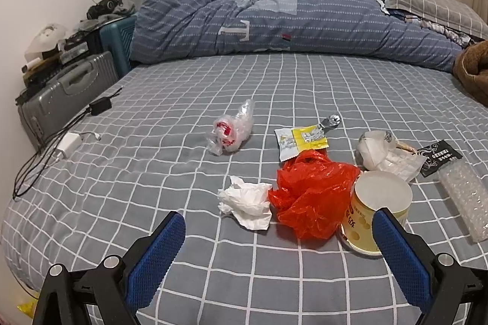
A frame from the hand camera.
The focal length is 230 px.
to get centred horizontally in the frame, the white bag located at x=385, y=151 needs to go left.
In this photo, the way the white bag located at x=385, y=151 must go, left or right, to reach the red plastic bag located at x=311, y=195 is left.
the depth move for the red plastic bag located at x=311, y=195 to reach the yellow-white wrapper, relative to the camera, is farther
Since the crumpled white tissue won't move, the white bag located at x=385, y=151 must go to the left in the image to meet it.
